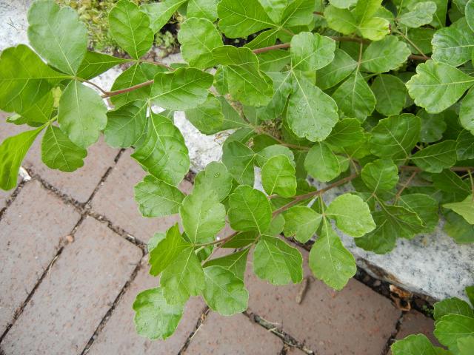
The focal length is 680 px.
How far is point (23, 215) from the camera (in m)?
0.963
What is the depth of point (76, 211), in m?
0.958
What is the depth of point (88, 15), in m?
0.938
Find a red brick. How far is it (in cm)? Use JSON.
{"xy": [125, 201], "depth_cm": 95.1}
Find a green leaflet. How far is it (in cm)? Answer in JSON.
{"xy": [331, 259], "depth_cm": 62.9}
